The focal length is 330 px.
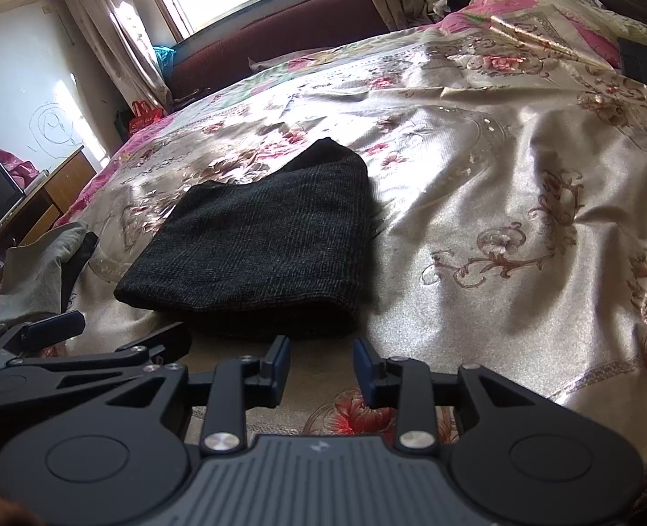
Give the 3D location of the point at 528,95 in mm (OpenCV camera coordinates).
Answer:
(290, -237, 359)

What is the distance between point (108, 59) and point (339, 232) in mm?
2688

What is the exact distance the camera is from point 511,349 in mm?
157

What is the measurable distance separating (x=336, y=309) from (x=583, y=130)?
0.335 metres

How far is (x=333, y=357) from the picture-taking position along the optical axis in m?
0.201

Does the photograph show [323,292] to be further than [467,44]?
No

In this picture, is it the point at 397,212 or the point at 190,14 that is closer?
the point at 397,212

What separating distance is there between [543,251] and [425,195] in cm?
11.9

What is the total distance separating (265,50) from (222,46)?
32.6 cm

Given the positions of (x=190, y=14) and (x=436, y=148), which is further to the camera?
(x=190, y=14)

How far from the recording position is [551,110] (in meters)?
0.301

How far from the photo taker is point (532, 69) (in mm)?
419

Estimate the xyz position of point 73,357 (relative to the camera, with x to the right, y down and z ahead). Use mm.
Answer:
(-104, 39, 105)

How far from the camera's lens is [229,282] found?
234 mm

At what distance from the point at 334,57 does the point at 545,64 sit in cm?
73.3

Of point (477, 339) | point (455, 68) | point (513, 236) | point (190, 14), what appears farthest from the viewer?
point (190, 14)

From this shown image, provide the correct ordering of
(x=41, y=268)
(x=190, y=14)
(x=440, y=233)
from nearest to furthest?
(x=440, y=233), (x=41, y=268), (x=190, y=14)

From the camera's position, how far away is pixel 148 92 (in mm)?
1941

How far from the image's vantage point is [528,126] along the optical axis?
0.995 feet

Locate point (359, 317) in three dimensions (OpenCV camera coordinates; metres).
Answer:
(0.024, 0.036, 0.214)

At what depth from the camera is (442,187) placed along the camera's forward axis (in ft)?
0.912

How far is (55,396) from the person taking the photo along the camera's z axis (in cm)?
7.6

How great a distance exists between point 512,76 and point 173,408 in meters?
0.616
